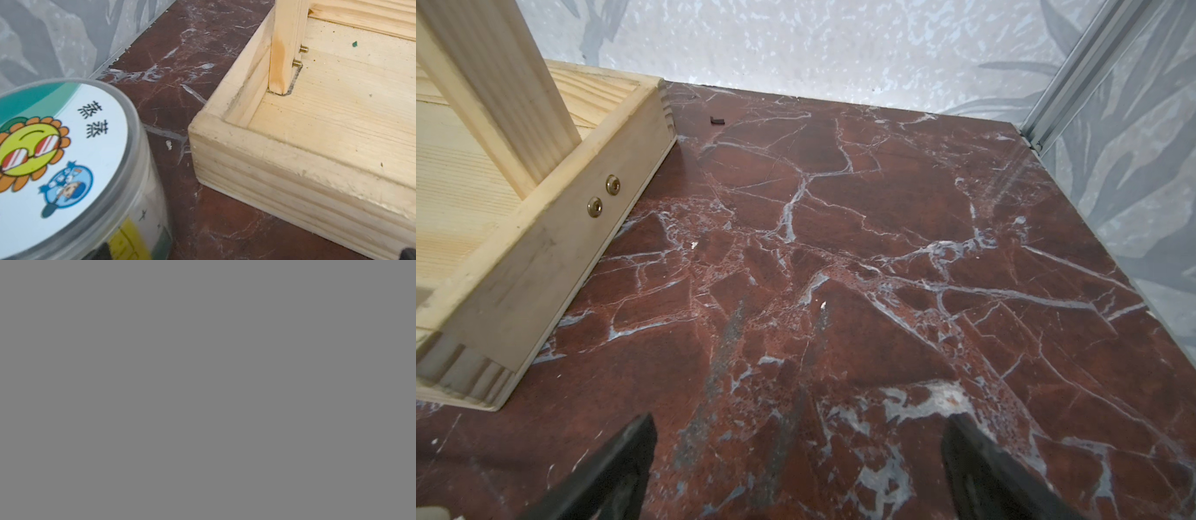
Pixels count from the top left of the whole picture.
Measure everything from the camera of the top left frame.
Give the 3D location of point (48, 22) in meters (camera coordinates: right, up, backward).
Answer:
(-0.150, 0.099, -0.302)

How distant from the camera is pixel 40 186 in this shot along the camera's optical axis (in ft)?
0.377

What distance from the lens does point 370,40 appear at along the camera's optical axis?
0.920 feet

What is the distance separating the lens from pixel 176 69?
0.285 meters

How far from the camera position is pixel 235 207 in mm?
195

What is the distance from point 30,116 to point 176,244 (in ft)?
0.331

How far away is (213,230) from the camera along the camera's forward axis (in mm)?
187

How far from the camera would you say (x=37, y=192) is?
0.114 m

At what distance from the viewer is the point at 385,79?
245 millimetres

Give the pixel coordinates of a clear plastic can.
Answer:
[16,172]

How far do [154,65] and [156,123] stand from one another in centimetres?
7.2

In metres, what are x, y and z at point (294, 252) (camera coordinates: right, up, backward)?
(0.052, -0.067, -0.174)

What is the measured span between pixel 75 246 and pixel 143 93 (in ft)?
0.568

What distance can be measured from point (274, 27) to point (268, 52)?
22 mm

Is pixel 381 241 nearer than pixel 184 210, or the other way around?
pixel 381 241

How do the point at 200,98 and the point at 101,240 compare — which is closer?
the point at 101,240

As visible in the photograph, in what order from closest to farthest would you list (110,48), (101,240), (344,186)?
1. (101,240)
2. (344,186)
3. (110,48)

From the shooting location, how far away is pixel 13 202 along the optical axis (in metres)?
0.112
